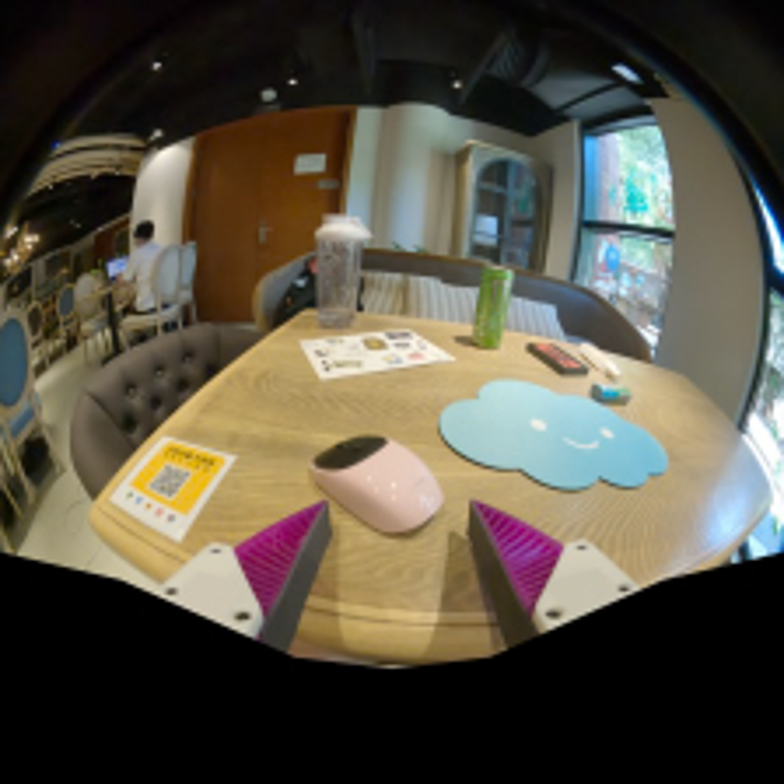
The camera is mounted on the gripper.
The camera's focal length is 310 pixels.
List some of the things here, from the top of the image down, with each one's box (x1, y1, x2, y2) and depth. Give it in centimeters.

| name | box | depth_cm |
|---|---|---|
| clear plastic cup | [315, 214, 371, 329] | 48.6 |
| blue upholstered chair | [178, 242, 196, 326] | 249.5 |
| blue upholstered chair | [119, 245, 182, 350] | 183.1 |
| green can | [472, 266, 514, 350] | 49.2 |
| white paper sheet | [301, 329, 455, 382] | 45.0 |
| black and red box | [528, 343, 588, 374] | 51.9 |
| blue cloud-shaped mat | [441, 382, 668, 490] | 29.7 |
| small blue box | [592, 385, 630, 406] | 39.0 |
| pink computer mouse | [312, 438, 444, 536] | 20.5 |
| yellow QR code card | [112, 438, 234, 542] | 19.2 |

